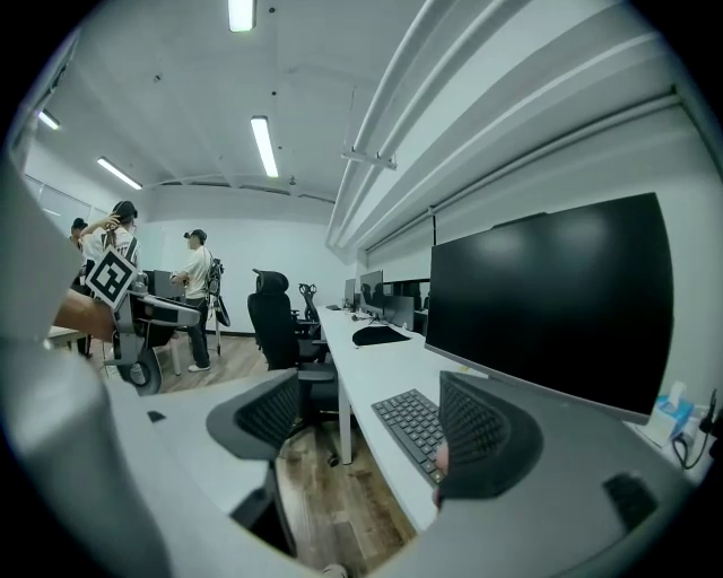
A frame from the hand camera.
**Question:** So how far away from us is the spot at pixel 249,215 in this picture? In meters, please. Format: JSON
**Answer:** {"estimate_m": 3.295}

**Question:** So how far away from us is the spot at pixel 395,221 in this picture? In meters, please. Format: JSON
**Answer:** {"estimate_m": 1.780}

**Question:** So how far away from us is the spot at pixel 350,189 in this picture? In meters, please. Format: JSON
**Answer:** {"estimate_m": 3.349}

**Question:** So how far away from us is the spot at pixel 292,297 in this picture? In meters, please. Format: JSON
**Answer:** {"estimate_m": 3.481}

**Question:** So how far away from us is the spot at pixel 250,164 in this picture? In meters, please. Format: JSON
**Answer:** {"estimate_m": 2.591}

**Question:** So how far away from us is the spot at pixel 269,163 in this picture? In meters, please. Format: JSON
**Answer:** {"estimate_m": 2.015}

